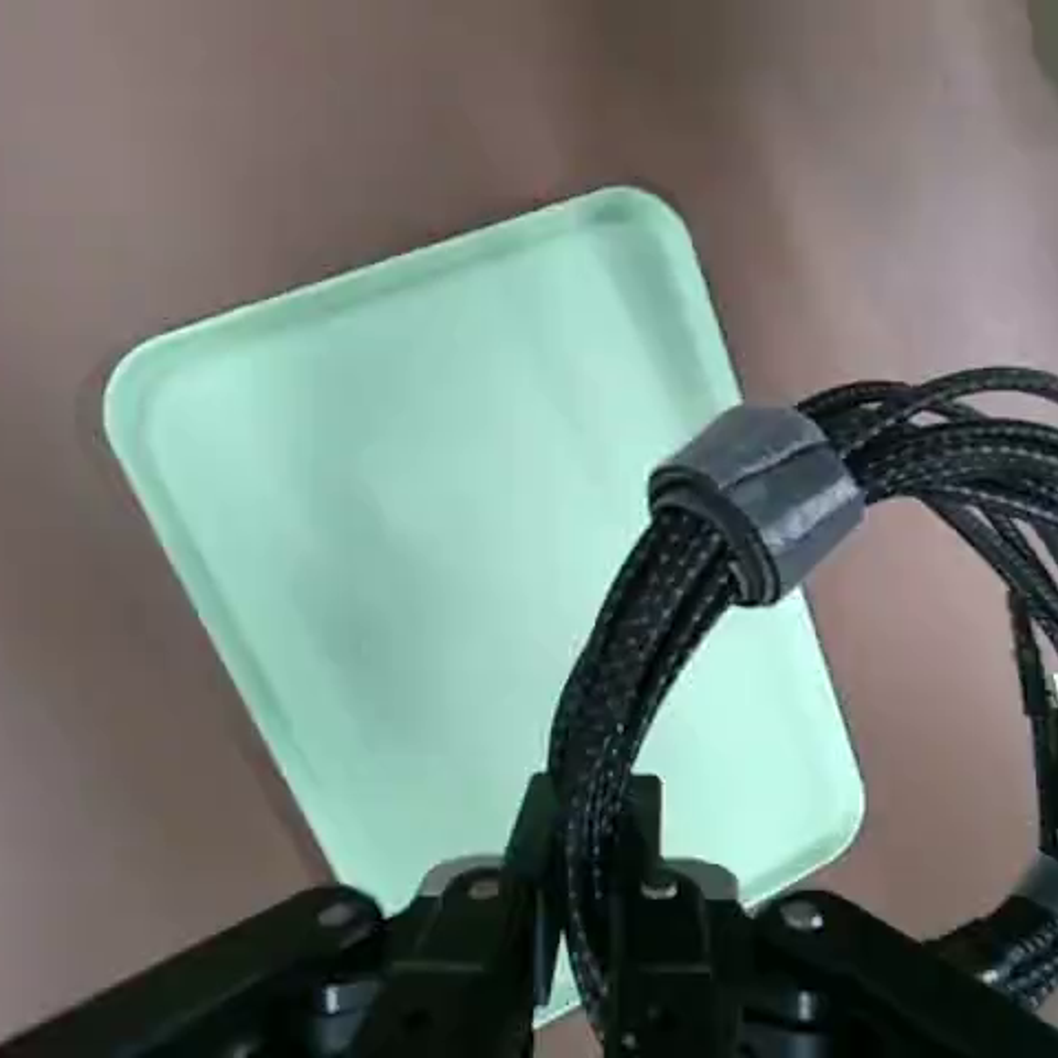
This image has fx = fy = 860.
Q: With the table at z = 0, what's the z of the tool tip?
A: The drop is 262 millimeters.
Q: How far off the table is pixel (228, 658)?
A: It's 0 millimeters up.
